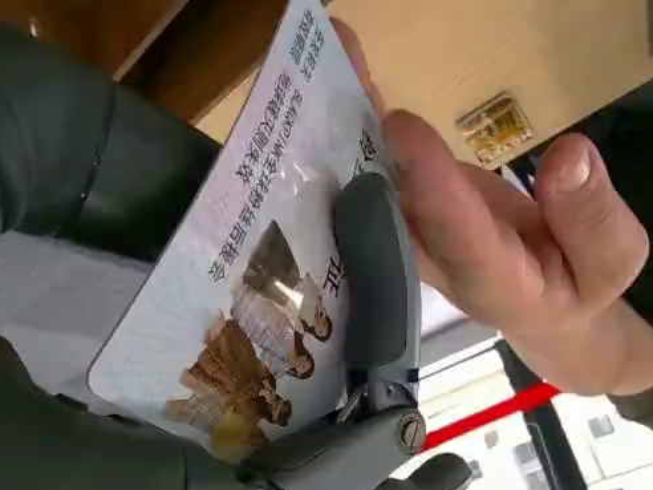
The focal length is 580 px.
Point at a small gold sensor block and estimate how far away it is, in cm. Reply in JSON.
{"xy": [494, 126], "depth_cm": 53.1}
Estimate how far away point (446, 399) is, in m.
3.669
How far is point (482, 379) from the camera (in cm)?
359.7
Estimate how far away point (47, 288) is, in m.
1.891
